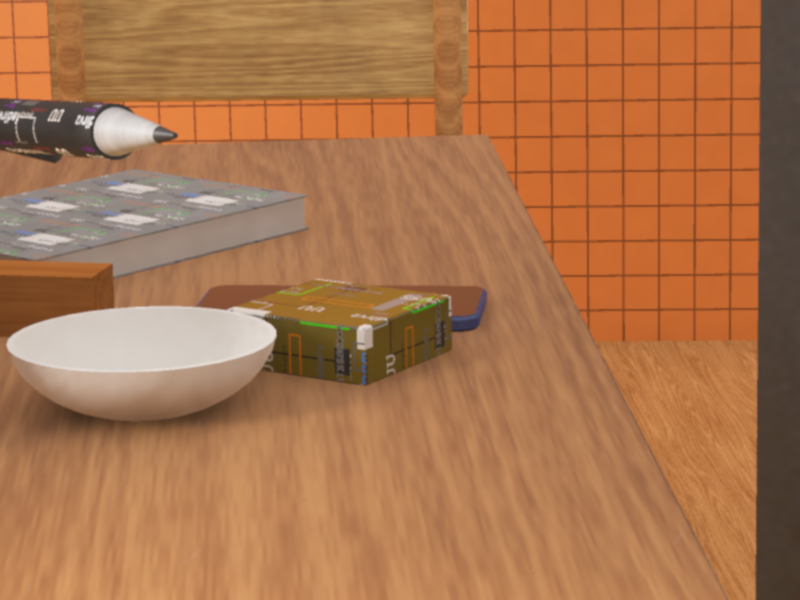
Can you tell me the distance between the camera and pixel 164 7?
2.795 m

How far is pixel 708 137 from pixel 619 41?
189mm

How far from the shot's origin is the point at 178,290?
1.539m

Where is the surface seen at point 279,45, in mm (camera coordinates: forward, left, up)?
(2798, 121, 255)

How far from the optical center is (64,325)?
134.1cm

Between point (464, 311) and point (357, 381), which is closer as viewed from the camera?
point (357, 381)

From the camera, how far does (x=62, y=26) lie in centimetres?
279.3

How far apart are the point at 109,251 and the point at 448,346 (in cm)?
26.1

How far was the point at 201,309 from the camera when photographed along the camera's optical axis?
4.439 feet

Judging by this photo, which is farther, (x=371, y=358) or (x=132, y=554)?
(x=371, y=358)

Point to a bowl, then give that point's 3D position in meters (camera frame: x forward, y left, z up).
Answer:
(142, 350), at (1.352, 0.125, -0.024)

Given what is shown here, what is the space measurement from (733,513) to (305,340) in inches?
77.95

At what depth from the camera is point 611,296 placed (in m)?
4.056

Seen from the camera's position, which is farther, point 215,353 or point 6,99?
point 215,353

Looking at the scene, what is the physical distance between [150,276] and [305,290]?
0.633 feet

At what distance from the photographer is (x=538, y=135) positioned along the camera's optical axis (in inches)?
157.75

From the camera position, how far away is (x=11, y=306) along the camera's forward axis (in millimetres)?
1439

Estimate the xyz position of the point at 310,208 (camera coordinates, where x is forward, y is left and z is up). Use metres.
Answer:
(1.754, 0.056, 0.057)
